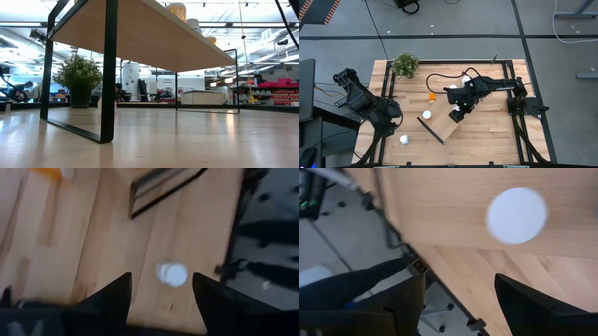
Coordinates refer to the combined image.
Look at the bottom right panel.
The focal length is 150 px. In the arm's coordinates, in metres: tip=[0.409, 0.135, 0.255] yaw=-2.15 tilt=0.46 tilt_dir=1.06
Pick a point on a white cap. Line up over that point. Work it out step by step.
White cap: at (516, 214)
Going straight down, the gripper lands at: (492, 238)
Offset right in the image ≈ 0.027 m
Offset up in the image ≈ 0.041 m
Image right, in the arm's axes = (cos(yaw), sin(yaw)) = (cos(-2.15), sin(-2.15)) = (-0.547, -0.837)
Image up, in the arm's axes = (-sin(yaw), cos(yaw)) = (0.837, -0.547)
Move = offset right × image right + offset up × image up = 0.027 × (-0.547, -0.837) + 0.041 × (0.837, -0.547) = (0.020, -0.045) m
Target = tip + move = (0.409, 0.135) + (0.020, -0.045) = (0.429, 0.090) m
Length of the move = √(0.020² + (-0.045)²) = 0.049 m
Lined up before the move (within 0.02 m)? 0.049 ≥ 0.02, so no
